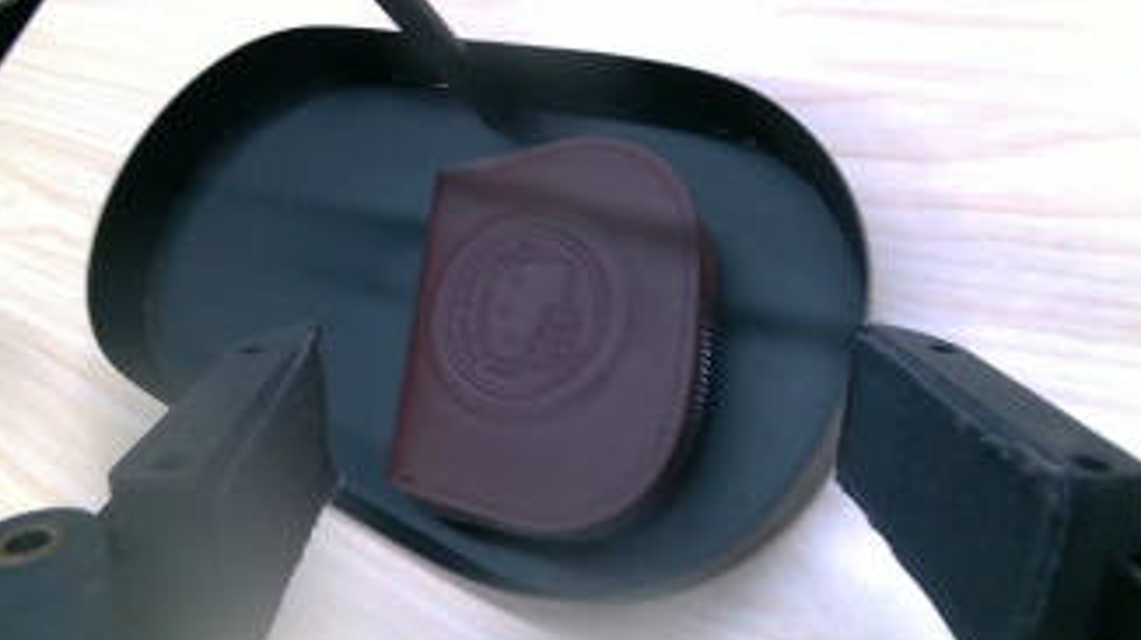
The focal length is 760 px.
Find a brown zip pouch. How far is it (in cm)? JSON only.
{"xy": [561, 344], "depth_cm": 19.8}
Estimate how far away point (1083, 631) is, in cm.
7.0
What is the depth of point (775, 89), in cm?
23.6
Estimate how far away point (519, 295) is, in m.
0.207
